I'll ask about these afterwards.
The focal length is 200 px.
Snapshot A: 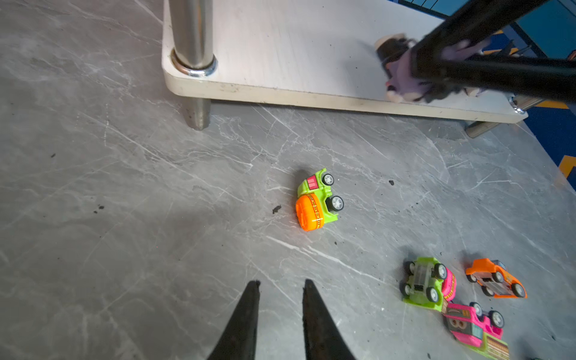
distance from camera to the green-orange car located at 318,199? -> The photo places the green-orange car located at 318,199 at a depth of 18.0 cm.
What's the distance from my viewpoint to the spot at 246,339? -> The z-distance from the camera to the spot at 246,339 is 6.3 cm.
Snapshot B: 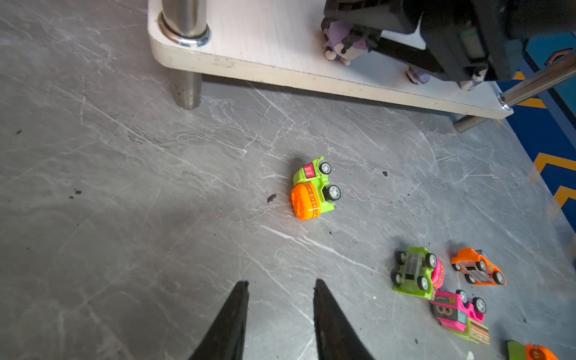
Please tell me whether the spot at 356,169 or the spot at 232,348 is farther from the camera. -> From the camera's viewpoint, the farther of the spot at 356,169 and the spot at 232,348 is the spot at 356,169.
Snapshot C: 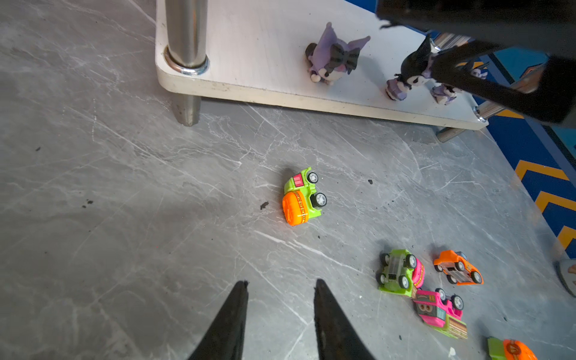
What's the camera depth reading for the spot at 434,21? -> Looking through the camera, the spot at 434,21 is about 8.0 cm away.
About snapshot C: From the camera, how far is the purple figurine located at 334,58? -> Seen from the camera, the purple figurine located at 334,58 lies at a depth of 16.9 cm.
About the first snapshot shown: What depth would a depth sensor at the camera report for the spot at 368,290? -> The photo places the spot at 368,290 at a depth of 19.0 cm.
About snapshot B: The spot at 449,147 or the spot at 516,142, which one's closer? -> Comparing the spot at 516,142 and the spot at 449,147, the smaller distance from the camera belongs to the spot at 449,147.
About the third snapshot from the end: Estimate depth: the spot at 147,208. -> The z-distance from the camera to the spot at 147,208 is 15.8 cm.
